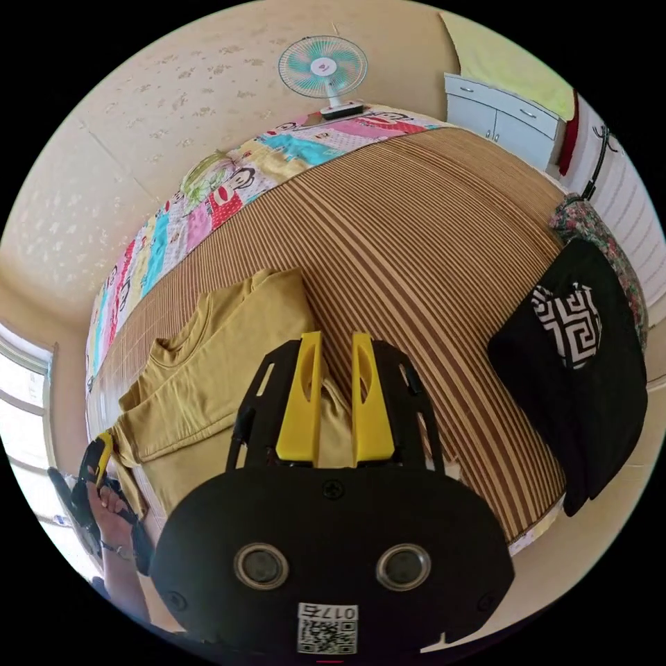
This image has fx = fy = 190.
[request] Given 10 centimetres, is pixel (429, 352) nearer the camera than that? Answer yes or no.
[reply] No
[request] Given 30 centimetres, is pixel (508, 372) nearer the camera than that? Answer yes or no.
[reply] Yes
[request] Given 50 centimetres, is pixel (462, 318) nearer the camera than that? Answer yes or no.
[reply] Yes
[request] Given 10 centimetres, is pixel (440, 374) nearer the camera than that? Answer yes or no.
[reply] No
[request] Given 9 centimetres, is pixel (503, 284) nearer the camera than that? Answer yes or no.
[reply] No
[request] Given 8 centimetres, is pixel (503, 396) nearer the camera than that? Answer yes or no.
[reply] No
